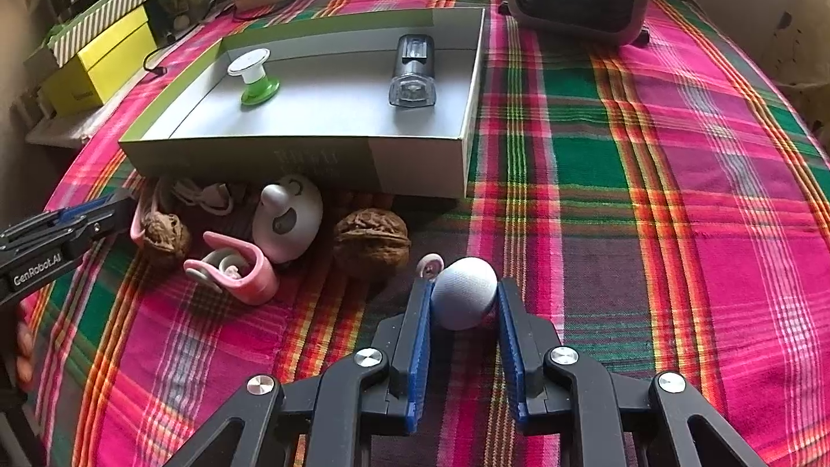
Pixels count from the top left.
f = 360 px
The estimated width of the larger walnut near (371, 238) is 2.8 centimetres.
